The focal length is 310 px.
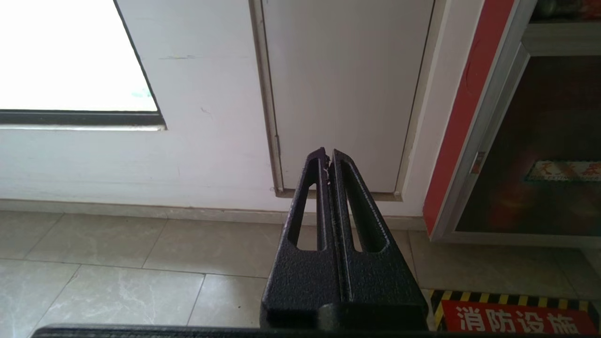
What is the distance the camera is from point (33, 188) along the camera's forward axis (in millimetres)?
1563

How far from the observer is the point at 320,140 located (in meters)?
1.214

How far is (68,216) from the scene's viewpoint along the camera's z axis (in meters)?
1.626

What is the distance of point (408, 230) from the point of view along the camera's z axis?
1.431 metres

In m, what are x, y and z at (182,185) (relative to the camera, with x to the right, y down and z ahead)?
(-0.554, 0.073, 1.427)

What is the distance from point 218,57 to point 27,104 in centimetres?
96.8

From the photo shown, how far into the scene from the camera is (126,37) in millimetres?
1069

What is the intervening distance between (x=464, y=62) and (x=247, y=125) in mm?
759

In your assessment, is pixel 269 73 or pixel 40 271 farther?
pixel 40 271

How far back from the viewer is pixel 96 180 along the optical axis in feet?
4.814

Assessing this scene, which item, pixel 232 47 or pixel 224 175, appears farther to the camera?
pixel 224 175

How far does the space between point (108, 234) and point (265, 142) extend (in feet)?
3.212

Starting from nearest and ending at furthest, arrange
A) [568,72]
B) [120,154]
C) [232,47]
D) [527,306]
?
[568,72]
[232,47]
[527,306]
[120,154]

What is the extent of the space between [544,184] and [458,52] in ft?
1.693

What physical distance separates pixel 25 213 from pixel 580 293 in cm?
266.0

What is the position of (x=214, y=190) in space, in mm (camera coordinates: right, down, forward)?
(-403, 94, 1423)

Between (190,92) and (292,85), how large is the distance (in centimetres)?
36.9

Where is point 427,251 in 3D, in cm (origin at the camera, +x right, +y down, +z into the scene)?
(56.0, 36.1, 134.5)

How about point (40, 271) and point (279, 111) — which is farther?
point (40, 271)

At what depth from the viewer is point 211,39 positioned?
0.968 meters

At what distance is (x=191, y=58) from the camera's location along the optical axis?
101.6cm

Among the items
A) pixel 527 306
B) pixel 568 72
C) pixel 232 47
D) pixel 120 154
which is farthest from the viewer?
pixel 120 154

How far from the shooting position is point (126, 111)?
4.184 feet
